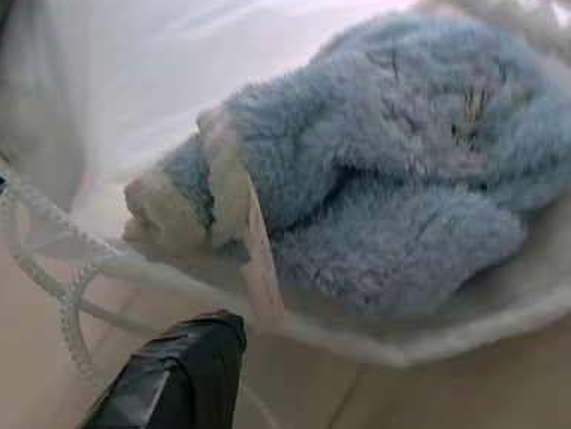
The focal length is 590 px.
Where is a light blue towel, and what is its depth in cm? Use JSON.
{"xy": [393, 168], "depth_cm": 13.5}
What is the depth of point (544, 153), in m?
0.134
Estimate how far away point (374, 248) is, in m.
0.134
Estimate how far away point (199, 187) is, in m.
0.137
